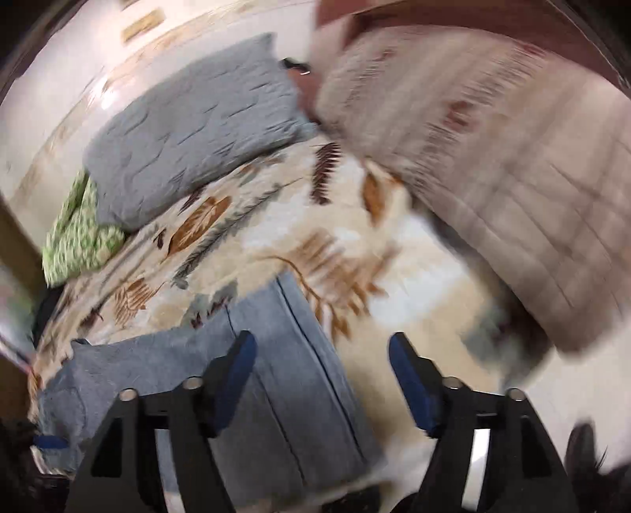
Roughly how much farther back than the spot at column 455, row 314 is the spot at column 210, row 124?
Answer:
Along the viewing axis, the spot at column 210, row 124 lies beyond the spot at column 455, row 314 by 28.0 centimetres.
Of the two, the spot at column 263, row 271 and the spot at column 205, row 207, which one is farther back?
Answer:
Out of the spot at column 263, row 271 and the spot at column 205, row 207, the one further from the camera is the spot at column 205, row 207.
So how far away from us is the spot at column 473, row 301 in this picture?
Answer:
In camera coordinates, the spot at column 473, row 301 has a depth of 17.6 centimetres.
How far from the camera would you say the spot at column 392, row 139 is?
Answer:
Along the camera's viewing axis, the spot at column 392, row 139 is 28.0 centimetres out.
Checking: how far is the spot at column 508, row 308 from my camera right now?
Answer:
From the viewpoint of this photo, the spot at column 508, row 308 is 16.0 centimetres away.
